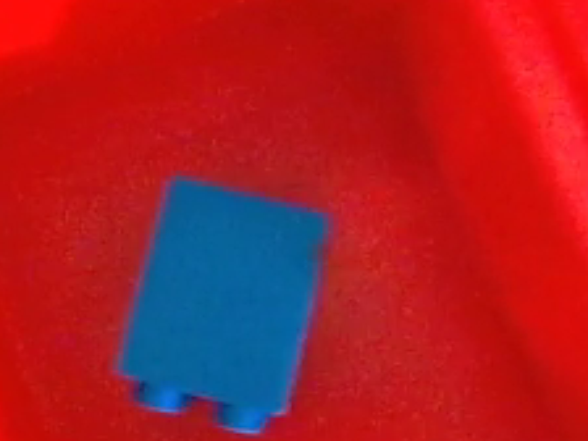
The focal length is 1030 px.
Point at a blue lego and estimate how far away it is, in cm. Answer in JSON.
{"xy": [224, 305], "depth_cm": 19.1}
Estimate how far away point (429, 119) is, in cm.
22.7
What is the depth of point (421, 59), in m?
0.211
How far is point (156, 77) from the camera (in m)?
0.228
